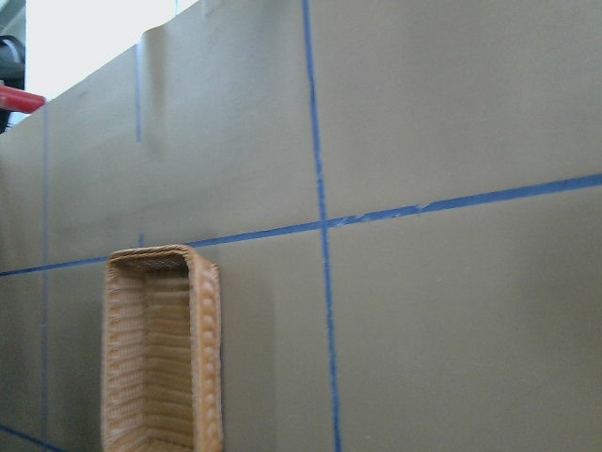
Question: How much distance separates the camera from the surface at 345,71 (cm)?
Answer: Around 54 cm.

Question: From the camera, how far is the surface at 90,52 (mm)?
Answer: 1160 mm, roughly.

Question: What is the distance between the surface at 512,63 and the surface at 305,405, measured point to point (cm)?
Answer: Around 45 cm.

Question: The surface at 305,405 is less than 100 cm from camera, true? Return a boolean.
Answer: true

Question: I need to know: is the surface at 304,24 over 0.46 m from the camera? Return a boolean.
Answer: true

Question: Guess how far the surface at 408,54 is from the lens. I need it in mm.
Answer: Depth: 489 mm.

